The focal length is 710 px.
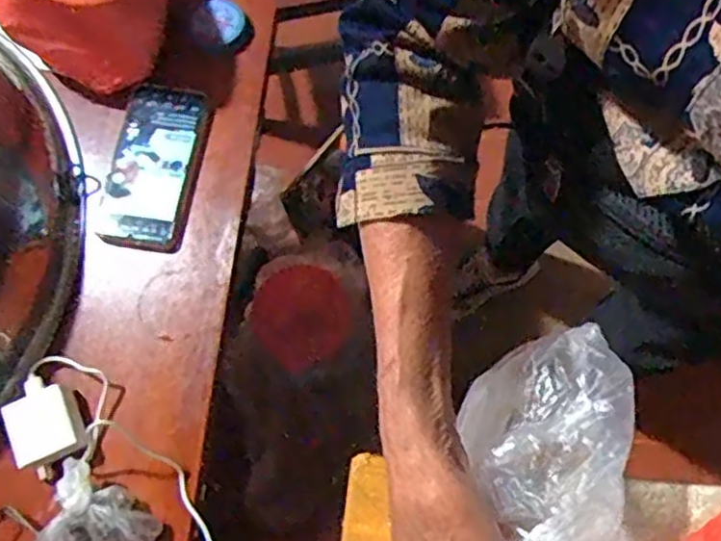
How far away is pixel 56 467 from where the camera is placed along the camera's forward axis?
25.71 inches

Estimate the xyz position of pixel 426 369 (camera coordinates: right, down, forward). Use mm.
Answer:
(34, 50, 359)

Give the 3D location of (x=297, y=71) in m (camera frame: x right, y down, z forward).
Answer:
(-0.118, -0.382, 1.386)

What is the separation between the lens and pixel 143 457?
0.646 meters

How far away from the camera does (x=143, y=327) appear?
2.199 ft

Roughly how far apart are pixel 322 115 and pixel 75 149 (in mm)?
823

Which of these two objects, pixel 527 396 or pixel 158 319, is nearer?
pixel 527 396

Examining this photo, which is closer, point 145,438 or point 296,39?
point 145,438

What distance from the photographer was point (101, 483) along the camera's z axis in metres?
0.644

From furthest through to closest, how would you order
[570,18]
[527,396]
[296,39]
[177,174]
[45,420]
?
[296,39] → [177,174] → [45,420] → [527,396] → [570,18]

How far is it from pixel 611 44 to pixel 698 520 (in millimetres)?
283

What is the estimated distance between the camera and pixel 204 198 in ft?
2.323

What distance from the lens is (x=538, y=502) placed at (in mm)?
356

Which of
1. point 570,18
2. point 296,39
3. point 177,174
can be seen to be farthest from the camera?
point 296,39

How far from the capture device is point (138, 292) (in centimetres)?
67.9

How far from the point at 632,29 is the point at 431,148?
0.121 meters

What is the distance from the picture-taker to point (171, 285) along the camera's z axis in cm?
68.5

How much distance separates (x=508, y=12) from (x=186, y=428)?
1.530ft

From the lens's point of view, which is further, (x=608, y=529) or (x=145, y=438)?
(x=145, y=438)

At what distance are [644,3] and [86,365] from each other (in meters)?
0.565

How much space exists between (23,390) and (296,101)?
0.899 meters

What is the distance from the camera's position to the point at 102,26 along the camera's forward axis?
2.224 ft

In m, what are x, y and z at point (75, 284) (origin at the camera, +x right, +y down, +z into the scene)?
(-0.279, 0.014, 0.722)
